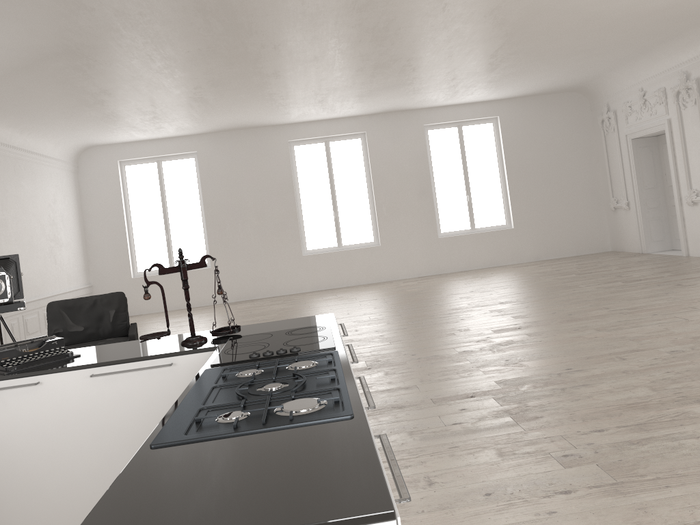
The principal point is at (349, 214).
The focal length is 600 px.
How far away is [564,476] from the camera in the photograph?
3010 mm

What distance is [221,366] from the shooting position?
2.35 m

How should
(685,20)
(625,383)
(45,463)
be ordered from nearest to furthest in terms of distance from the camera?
1. (45,463)
2. (625,383)
3. (685,20)

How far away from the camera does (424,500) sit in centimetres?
295

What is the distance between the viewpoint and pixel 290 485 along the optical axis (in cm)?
118

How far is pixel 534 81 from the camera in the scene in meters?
12.4

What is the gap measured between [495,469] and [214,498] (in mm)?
2408

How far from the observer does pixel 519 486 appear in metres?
2.96

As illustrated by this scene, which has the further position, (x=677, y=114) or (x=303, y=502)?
(x=677, y=114)

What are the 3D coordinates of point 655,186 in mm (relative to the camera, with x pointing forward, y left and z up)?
(12703, -6431, 586)

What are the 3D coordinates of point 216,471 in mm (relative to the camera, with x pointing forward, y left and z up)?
(1303, 288, -555)

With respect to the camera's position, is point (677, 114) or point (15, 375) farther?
point (677, 114)

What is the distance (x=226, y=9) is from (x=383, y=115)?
7.70 metres

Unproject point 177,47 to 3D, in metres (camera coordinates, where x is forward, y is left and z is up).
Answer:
(7.45, 2.13, 2.05)

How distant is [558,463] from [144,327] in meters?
9.18

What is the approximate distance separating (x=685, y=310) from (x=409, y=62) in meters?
5.34

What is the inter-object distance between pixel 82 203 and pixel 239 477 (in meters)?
13.4

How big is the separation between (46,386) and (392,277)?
36.9 feet

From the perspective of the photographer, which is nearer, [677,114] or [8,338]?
[8,338]

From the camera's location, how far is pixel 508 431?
369 centimetres

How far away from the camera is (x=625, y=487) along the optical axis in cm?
281

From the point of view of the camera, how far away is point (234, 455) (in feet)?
4.54

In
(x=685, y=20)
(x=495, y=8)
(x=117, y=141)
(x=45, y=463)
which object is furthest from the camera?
(x=117, y=141)
